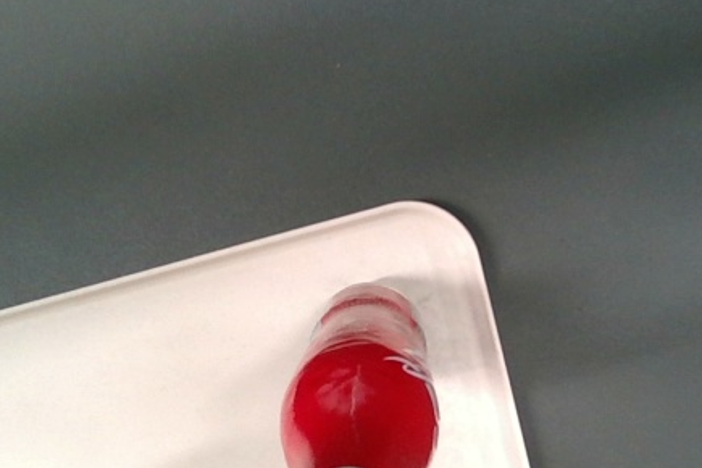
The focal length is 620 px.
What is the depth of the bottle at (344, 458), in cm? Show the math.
Actual size ≈ 4.0 cm
Edges: (286, 458), (430, 458)
Apparent size = 430 - 286 = 144 px
Distance from the camera = focal length · actual size / apparent size = 620 · 4.0 / 144 = 17.2 cm
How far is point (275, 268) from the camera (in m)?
0.303
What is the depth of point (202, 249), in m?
0.303
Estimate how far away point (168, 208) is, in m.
0.301
